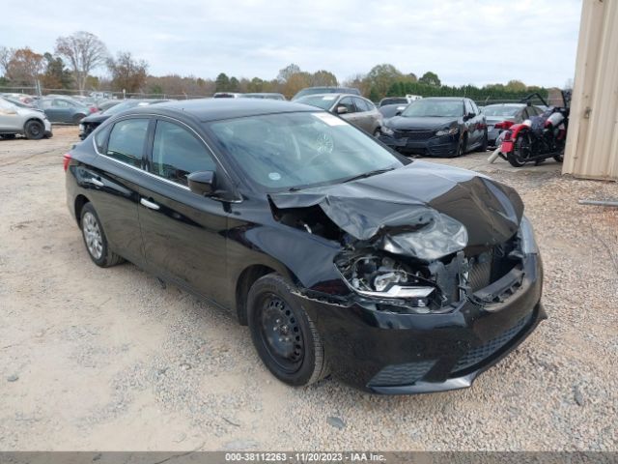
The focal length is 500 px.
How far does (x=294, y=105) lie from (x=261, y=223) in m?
1.69

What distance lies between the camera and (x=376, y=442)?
8.58 feet

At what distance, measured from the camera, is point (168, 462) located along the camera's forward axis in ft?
8.27

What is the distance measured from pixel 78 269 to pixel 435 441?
4.01 meters

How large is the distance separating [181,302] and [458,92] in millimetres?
48795

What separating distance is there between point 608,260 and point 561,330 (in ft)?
5.50

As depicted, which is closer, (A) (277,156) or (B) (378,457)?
(B) (378,457)

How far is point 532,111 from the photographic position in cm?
1195

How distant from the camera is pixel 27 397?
3061 millimetres

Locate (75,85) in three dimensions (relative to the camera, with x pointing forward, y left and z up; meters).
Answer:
(60.81, 28.59, 17.94)

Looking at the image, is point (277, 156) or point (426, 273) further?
point (277, 156)

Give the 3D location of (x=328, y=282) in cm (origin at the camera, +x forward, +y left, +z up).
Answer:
(263, -10, -27)

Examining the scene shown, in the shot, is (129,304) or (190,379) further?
(129,304)

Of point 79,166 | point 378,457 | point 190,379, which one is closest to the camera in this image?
point 378,457

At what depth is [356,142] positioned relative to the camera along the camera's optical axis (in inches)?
163

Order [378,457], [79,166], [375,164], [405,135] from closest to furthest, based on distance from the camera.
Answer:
1. [378,457]
2. [375,164]
3. [79,166]
4. [405,135]

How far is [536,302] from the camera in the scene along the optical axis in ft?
10.1

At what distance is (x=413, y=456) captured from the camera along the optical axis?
8.23 ft

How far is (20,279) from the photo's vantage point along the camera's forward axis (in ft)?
15.9

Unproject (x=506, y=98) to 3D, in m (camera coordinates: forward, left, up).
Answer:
(49.88, -19.86, 13.45)

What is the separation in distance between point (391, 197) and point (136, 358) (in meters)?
2.07

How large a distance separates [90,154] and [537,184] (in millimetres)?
6683

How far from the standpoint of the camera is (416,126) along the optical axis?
11.5 m
